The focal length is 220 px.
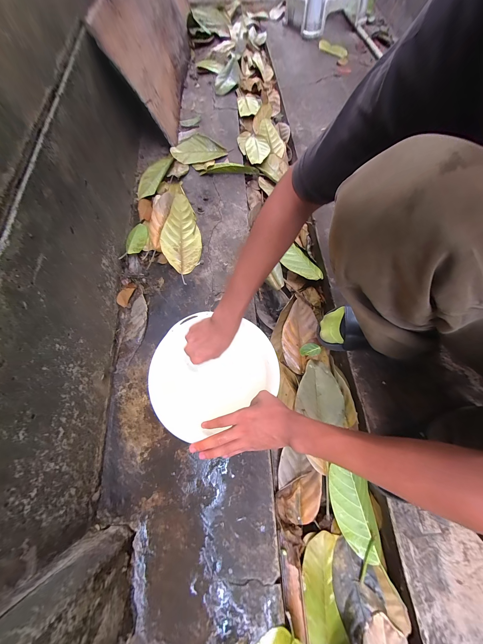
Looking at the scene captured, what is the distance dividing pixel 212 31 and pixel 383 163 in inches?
59.17

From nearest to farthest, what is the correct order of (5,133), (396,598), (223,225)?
1. (5,133)
2. (396,598)
3. (223,225)

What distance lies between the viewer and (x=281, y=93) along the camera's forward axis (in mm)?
937

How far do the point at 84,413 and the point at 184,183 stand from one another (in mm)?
718

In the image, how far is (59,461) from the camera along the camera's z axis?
357 millimetres

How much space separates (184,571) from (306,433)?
35.0cm

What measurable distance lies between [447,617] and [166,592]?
18.19 inches

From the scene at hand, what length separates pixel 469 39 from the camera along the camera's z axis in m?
0.147

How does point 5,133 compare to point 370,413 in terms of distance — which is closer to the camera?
point 5,133

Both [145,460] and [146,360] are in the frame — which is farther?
[146,360]

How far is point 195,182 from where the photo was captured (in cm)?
74.2

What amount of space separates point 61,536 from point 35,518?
0.235 ft

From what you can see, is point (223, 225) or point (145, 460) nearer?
point (145, 460)

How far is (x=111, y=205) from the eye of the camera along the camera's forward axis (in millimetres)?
585

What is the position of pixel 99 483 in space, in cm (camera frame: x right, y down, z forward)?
(-28.0, 31.8, 43.8)

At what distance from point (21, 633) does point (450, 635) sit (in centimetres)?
59.1

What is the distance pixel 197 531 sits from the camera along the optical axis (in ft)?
1.362

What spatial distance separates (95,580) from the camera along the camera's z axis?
1.039ft

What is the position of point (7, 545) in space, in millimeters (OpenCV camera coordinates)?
(-286, 272, 271)

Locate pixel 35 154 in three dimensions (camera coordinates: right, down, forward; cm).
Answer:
(-33.3, -27.1, 36.1)

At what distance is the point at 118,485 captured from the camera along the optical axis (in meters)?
0.440

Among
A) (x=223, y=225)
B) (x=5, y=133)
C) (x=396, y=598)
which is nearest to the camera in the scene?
(x=5, y=133)

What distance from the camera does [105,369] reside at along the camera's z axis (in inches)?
19.78
